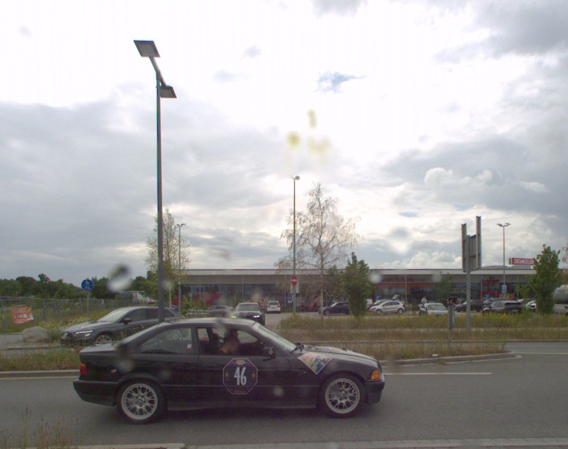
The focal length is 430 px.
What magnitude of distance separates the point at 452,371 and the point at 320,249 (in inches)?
580

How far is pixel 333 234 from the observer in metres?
25.8

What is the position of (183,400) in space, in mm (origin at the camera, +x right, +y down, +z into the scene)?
(-1345, 2290, 5428)

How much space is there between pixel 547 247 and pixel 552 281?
2.39 metres

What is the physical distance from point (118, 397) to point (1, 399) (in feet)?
9.64

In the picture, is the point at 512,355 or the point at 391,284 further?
the point at 391,284

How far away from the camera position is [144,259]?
24.8 meters

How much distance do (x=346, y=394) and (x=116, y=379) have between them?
10.0ft

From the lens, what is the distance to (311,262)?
84.6ft

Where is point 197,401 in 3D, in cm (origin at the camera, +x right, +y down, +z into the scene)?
(-116, 229, 540)

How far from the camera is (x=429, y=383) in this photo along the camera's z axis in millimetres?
7424

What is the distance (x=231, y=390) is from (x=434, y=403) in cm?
307

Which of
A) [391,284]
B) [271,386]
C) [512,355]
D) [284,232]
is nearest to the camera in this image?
[271,386]

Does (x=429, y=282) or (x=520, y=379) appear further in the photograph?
(x=429, y=282)

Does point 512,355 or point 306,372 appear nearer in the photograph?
point 306,372

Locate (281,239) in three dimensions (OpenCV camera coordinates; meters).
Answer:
(-0.13, 0.87, 24.77)

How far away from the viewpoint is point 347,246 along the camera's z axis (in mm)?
24383

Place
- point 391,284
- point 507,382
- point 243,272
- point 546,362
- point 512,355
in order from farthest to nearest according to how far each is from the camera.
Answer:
point 391,284, point 243,272, point 512,355, point 546,362, point 507,382

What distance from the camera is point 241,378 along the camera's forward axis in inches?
216

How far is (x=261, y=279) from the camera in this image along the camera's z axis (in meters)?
69.0

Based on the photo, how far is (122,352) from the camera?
5747 millimetres

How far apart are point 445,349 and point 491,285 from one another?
6939 centimetres

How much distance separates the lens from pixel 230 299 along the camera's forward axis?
68.0 m
